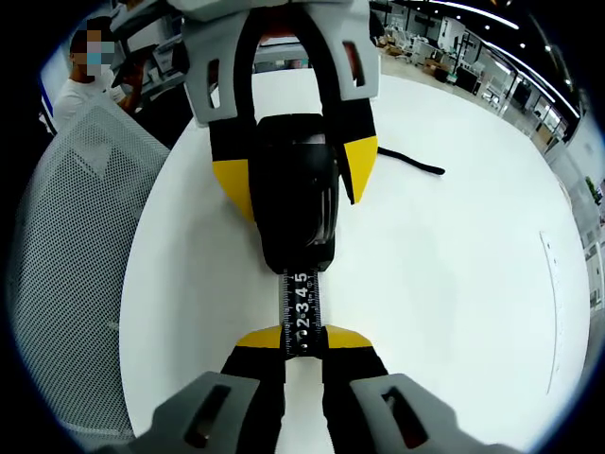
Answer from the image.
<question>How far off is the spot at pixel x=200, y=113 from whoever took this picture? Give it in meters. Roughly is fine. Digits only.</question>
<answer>0.08</answer>
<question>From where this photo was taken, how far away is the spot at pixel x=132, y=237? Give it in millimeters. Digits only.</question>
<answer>178</answer>
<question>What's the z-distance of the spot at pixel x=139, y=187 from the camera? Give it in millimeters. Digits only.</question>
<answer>190</answer>
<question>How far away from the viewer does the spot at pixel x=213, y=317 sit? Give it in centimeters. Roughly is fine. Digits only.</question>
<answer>13</answer>
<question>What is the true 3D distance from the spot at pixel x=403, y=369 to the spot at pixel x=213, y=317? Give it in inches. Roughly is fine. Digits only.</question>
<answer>6</answer>
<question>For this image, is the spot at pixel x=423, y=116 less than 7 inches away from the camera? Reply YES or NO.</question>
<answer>NO.</answer>
